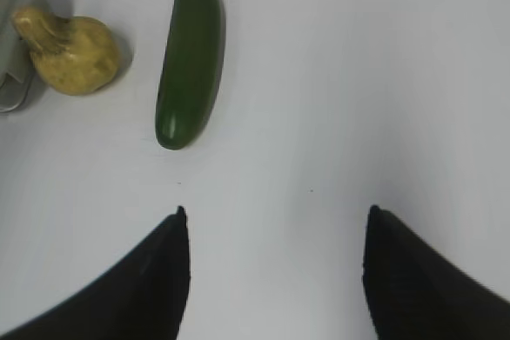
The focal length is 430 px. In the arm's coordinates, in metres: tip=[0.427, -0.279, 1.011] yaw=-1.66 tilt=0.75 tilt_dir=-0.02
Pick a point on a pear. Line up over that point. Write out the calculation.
Pear: pixel (74, 51)
Where the gripper would land: (292, 272)
Offset right in the picture: about -0.178 m
Offset up in the picture: about 0.182 m
Picture right, in the arm's axes = (cos(yaw), sin(yaw)) = (cos(-1.66), sin(-1.66)) = (-0.089, -0.996)
Picture up, in the arm's axes = (-sin(yaw), cos(yaw)) = (0.996, -0.089)
Move = offset right * picture right + offset up * picture up = -0.178 * (-0.089, -0.996) + 0.182 * (0.996, -0.089) = (0.197, 0.161) m
Target = tip + move = (0.427, -0.279) + (0.197, 0.161) = (0.624, -0.118) m
Length of the move = sqrt(0.197^2 + 0.161^2) = 0.254 m
Already lined up (within 0.02 m)? 0.254 >= 0.02, so no
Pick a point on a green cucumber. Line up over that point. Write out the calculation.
Green cucumber: pixel (190, 76)
Where the gripper would land: (292, 272)
Offset right in the picture: about -0.084 m
Offset up in the picture: about 0.165 m
Picture right, in the arm's axes = (cos(yaw), sin(yaw)) = (cos(-1.66), sin(-1.66)) = (-0.089, -0.996)
Picture up, in the arm's axes = (-sin(yaw), cos(yaw)) = (0.996, -0.089)
Move = offset right * picture right + offset up * picture up = -0.084 * (-0.089, -0.996) + 0.165 * (0.996, -0.089) = (0.172, 0.069) m
Target = tip + move = (0.427, -0.279) + (0.172, 0.069) = (0.599, -0.210) m
Length of the move = sqrt(0.172^2 + 0.069^2) = 0.185 m
Already lined up (within 0.02 m)? 0.185 >= 0.02, so no
